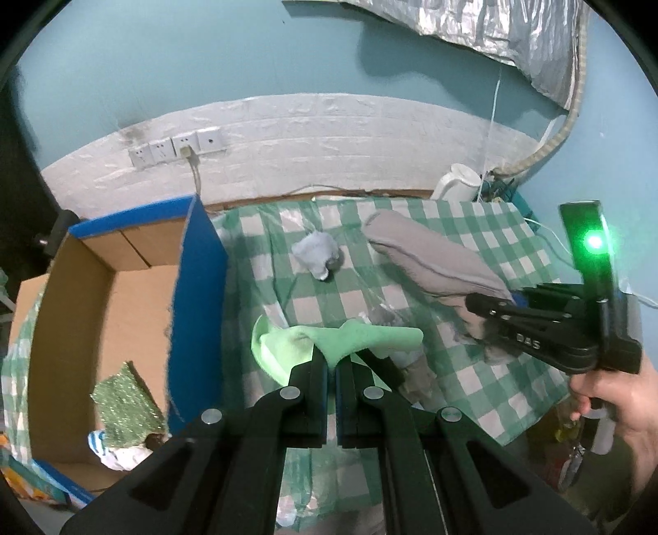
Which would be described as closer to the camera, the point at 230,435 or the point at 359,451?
the point at 230,435

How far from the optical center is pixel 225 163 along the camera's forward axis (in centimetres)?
71.3

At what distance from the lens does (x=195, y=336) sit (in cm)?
18.4

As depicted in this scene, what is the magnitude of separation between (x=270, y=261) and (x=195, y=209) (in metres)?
0.125

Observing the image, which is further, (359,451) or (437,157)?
(437,157)

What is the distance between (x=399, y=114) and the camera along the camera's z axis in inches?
25.78

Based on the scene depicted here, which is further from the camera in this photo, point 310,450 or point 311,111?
point 311,111

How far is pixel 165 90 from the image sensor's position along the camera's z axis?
44.0 centimetres

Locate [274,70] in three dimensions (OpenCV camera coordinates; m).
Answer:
(-0.140, -0.543, 0.490)

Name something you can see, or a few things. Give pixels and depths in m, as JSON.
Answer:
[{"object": "light green cloth", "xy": [350, 339], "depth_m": 0.108}, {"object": "white kettle", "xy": [458, 185], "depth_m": 0.707}, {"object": "small pale blue-grey cloth", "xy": [316, 254], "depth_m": 0.284}]

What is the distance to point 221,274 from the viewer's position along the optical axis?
276mm

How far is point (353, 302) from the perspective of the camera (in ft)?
1.023

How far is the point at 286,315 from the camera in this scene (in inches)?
11.12

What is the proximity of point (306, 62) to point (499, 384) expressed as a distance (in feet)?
2.602

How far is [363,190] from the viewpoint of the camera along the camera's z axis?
3.036ft

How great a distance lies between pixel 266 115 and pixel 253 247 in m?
0.521

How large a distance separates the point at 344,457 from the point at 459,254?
229mm

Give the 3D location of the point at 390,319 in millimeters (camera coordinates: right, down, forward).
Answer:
(67, 46, 261)
